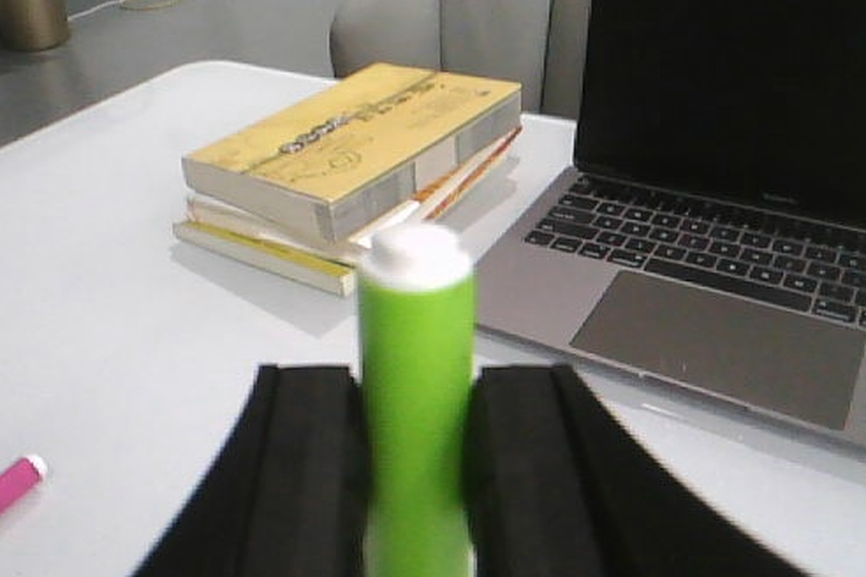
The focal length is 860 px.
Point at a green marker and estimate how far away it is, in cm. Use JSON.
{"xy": [416, 271], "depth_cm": 10.2}
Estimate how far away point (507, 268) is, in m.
0.546
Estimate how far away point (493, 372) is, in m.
0.115
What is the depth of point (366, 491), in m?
0.108
